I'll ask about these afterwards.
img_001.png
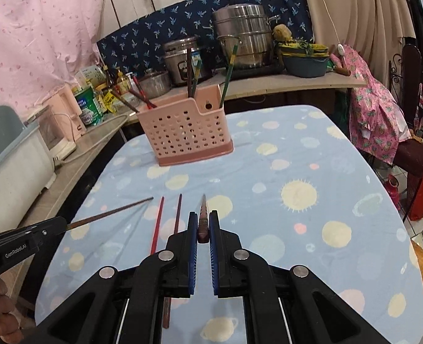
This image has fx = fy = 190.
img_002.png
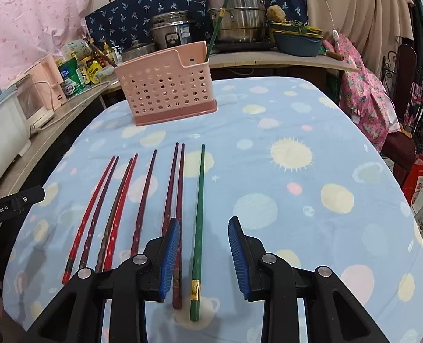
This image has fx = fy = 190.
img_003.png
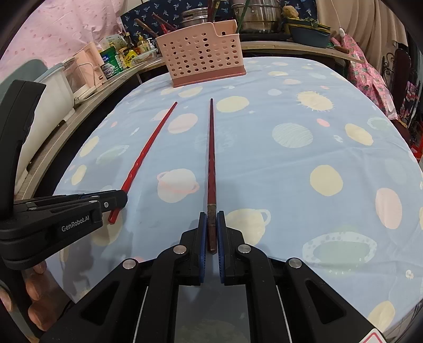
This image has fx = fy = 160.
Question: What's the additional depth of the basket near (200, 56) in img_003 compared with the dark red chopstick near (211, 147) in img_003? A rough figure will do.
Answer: Around 12 centimetres

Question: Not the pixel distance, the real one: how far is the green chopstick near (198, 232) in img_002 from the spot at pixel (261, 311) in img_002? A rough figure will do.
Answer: Around 10 centimetres

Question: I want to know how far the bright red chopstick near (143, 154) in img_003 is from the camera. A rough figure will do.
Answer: Around 21 centimetres

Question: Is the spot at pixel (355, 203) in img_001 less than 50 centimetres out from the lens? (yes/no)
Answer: Yes

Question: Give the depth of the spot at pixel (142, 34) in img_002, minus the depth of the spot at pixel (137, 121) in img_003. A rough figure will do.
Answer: 66 centimetres

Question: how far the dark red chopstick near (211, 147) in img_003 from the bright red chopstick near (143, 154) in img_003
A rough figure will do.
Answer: Around 9 centimetres

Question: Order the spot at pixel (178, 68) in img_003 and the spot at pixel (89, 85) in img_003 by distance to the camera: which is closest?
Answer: The spot at pixel (178, 68) in img_003

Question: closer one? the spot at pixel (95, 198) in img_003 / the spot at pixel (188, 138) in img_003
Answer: The spot at pixel (95, 198) in img_003

